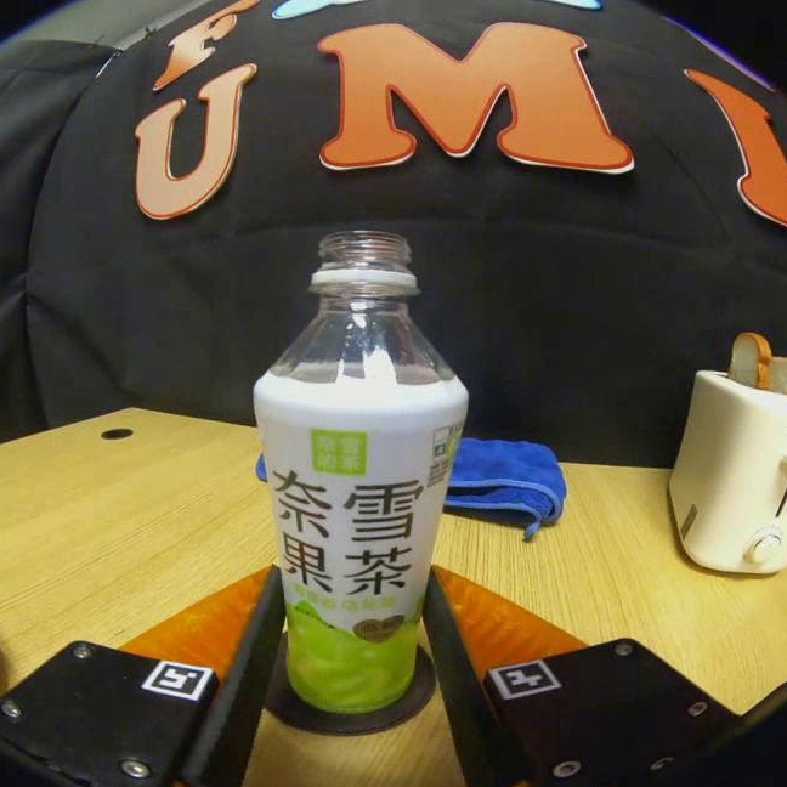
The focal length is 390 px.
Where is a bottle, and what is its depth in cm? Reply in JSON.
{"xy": [360, 395], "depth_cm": 8.2}
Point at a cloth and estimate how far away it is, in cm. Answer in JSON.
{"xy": [505, 477], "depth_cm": 31.1}
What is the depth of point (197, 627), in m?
0.094
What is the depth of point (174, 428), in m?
0.556
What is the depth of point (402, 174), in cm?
35.4
